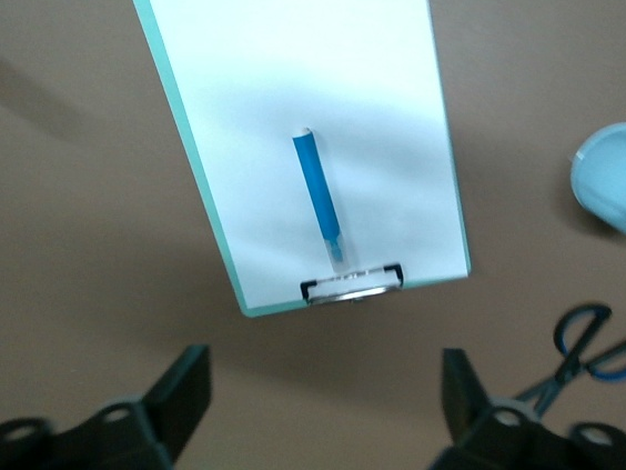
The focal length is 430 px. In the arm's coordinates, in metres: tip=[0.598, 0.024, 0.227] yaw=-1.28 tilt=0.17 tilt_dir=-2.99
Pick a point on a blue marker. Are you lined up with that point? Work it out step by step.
Blue marker: pixel (304, 141)
Spot straight below the gripper: (348, 202)
Gap right in the picture ≈ -0.034 m
Gap up in the picture ≈ 0.055 m
Picture right, in the arm's axes = (cos(yaw), sin(yaw)) = (cos(-1.28), sin(-1.28)) = (0.287, -0.958)
Picture up, in the arm's axes = (-sin(yaw), cos(yaw)) = (0.958, 0.287)
Move = gap right * picture right + gap up * picture up = -0.034 * (0.287, -0.958) + 0.055 * (0.958, 0.287) = (0.043, 0.048) m
Goal = tip + move = (0.598, 0.024) + (0.043, 0.048) = (0.641, 0.072) m
Distance to move = sqrt(0.043^2 + 0.048^2) = 0.064 m
Lined up (within 0.02 m)? 0.064 >= 0.02, so no
